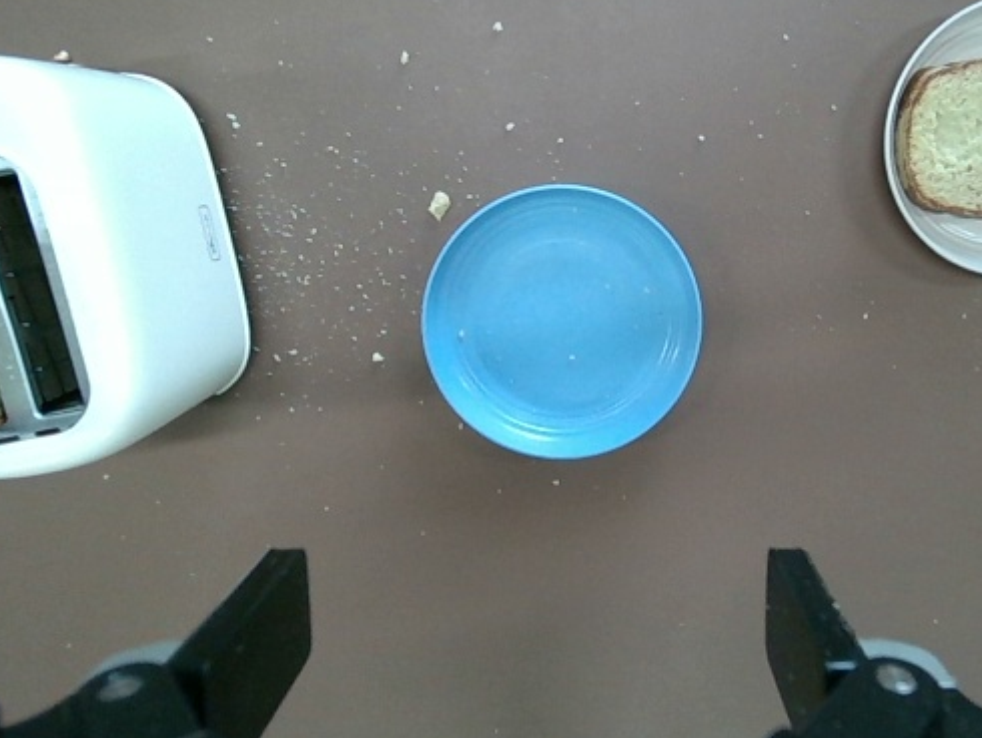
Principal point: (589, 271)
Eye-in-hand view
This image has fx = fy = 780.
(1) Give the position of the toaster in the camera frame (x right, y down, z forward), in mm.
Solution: [-262, -36, 398]
